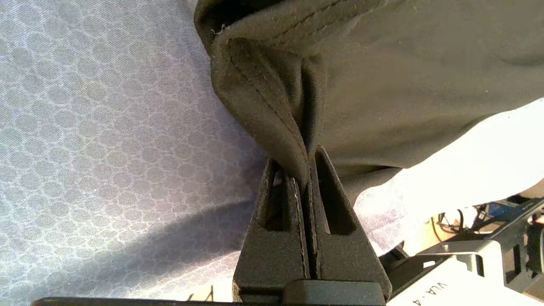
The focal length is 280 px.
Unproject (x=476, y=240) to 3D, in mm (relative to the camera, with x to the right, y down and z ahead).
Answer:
(322, 133, 434)

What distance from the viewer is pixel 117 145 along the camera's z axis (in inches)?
4.31

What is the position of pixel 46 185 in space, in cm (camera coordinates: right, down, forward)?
(-8.7, 1.1, 10.6)

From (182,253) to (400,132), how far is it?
143 mm

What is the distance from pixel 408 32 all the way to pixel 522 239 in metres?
0.53

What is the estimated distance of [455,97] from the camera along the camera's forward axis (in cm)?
18.1

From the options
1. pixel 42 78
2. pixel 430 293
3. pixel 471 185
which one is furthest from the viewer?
pixel 430 293

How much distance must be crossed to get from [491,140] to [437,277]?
0.765 ft

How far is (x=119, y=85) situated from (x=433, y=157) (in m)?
0.21

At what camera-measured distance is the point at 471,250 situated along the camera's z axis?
41.6 centimetres

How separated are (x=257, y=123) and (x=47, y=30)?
80 mm

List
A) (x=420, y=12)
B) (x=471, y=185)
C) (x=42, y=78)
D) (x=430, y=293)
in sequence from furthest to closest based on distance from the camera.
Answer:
(x=430, y=293) → (x=471, y=185) → (x=420, y=12) → (x=42, y=78)

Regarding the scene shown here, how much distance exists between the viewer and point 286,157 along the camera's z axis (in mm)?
103

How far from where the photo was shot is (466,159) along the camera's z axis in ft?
0.76

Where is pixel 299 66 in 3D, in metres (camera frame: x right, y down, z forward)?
(0.012, -0.039, 0.119)

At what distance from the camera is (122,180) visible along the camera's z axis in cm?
11.4

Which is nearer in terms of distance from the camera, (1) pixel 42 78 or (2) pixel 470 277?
(1) pixel 42 78

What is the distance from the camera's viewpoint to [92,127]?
10.5 centimetres

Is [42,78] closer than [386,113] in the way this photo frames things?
Yes

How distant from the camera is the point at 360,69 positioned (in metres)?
0.14

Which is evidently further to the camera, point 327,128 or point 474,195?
point 474,195

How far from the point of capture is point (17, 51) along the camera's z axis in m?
0.10

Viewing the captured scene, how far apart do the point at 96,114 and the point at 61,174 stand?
2.7 cm
